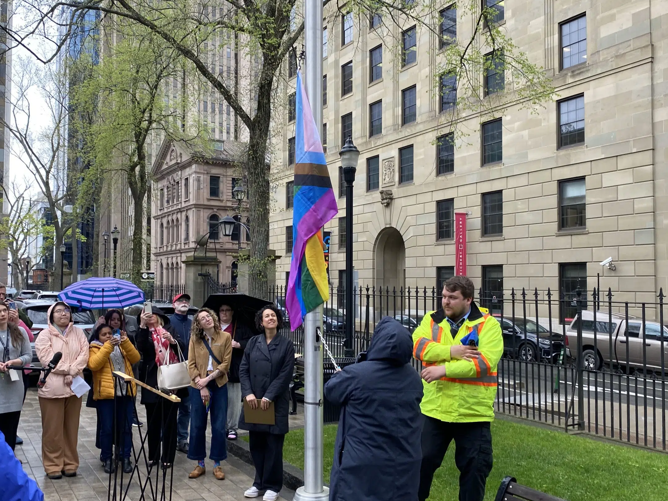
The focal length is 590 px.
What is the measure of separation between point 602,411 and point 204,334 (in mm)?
6941

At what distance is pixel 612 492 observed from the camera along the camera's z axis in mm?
6246

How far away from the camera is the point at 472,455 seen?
4.81 metres

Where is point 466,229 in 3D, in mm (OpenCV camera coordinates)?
(6330, -987, 28713)

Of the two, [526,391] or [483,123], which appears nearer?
[526,391]

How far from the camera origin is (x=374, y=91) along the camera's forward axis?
34749 millimetres

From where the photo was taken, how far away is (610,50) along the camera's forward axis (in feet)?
76.2

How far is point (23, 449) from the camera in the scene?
8.25 metres

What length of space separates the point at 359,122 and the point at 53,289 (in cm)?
4088

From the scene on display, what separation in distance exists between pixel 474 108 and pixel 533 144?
299cm

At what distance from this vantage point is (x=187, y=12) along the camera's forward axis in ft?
45.4

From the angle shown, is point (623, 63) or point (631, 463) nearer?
point (631, 463)

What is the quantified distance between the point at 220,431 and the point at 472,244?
22749 mm

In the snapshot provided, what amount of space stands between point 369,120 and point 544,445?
29.0m

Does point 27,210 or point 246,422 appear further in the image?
point 27,210

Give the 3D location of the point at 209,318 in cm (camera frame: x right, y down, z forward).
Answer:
(-157, 86, 737)

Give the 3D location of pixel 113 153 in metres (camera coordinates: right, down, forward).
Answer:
(-12.36, -5.43, 33.07)

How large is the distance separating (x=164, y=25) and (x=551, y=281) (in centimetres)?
1810

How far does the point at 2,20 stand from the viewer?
38.1ft

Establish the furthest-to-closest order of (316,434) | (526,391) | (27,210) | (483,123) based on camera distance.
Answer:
(27,210)
(483,123)
(526,391)
(316,434)

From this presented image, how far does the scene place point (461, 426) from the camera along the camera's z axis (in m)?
4.85

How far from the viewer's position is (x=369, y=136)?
3516 centimetres

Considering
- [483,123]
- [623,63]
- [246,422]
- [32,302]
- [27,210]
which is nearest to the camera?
[246,422]
